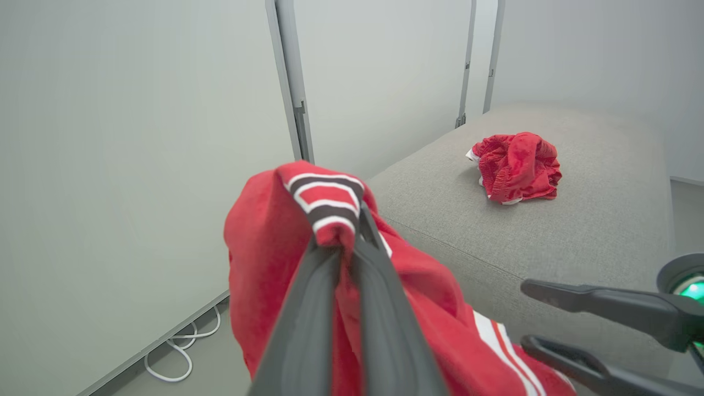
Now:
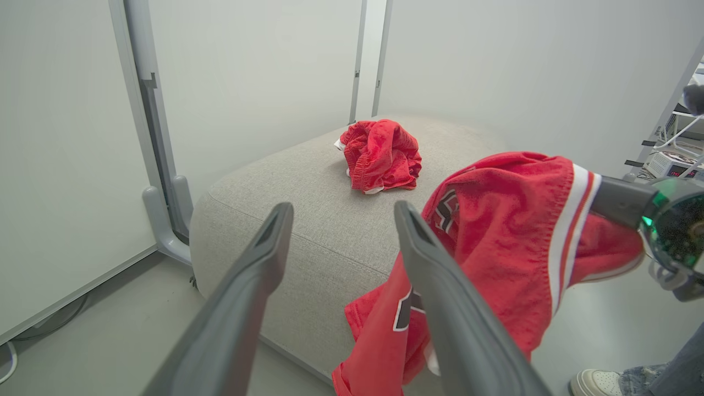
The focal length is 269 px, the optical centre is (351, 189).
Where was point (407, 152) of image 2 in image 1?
[545, 160]
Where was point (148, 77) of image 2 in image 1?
[299, 105]
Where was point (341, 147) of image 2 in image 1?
[474, 159]
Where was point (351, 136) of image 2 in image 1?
[485, 148]
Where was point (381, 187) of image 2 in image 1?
[520, 198]
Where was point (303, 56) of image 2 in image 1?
[416, 60]
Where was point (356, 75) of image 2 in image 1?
[466, 66]
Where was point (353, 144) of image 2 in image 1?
[489, 157]
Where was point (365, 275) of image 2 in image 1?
[511, 283]
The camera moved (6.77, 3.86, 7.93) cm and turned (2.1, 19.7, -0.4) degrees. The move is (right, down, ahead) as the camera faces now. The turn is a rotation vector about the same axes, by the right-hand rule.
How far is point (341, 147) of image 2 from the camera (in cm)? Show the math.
In image 1: (474, 159)
Lens distortion: small
Without the rotation = (474, 159) rotated by (-2.1, -19.7, 0.4) degrees = (374, 172)
Shift in x = 374 − 341 = 33 px
Pixels from centre = 374 − 351 = 23 px
Depth = (focal length × move right − pixels from centre × move ahead) ÷ shift = (269 × 6.77 − 23 × 7.93) ÷ 33 = (1821.13 − 182.39) ÷ 33 = 1638.74 ÷ 33 = 49.7 cm
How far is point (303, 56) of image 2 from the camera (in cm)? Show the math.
In image 1: (416, 60)
Lens distortion: small
Without the rotation = (416, 60) rotated by (-2.1, -19.7, 0.4) degrees = (323, 75)
Shift in x = 323 − 303 = 20 px
Pixels from centre = 323 − 351 = -28 px
Depth = (focal length × move right − pixels from centre × move ahead) ÷ shift = (269 × 6.77 − (-28) × 7.93) ÷ 20 = (1821.13 − (-222.04)) ÷ 20 = 2043.17 ÷ 20 = 102.2 cm
